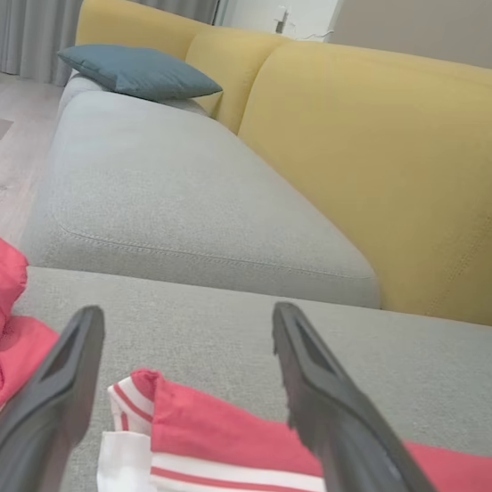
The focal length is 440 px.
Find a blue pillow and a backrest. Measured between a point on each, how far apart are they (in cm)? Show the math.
Blue pillow: pixel (139, 72), depth ≈ 154.7 cm
Backrest: pixel (476, 168), depth ≈ 62.7 cm
Gap across the image ≈ 82.7 cm
Depth gap = 154.7 - 62.7 = 92.0 cm
Straight-line distance = √(gap across the image² + depth gap²) = √(82.7² + 92.0²) = 123.7 cm
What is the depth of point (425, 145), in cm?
72.4
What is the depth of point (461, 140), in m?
0.66
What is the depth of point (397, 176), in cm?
77.6
